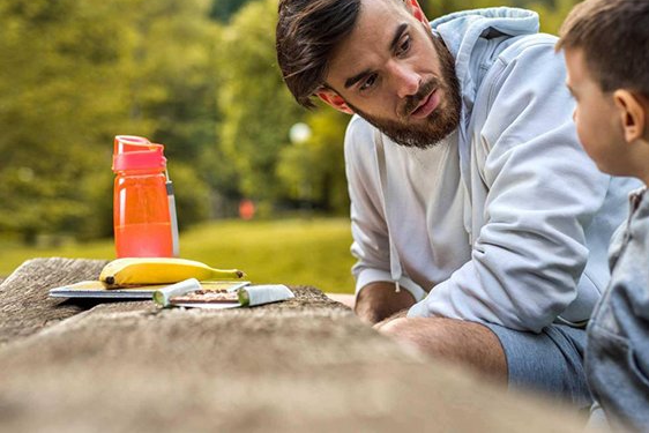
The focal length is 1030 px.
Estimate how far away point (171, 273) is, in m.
2.264
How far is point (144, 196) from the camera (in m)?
2.611
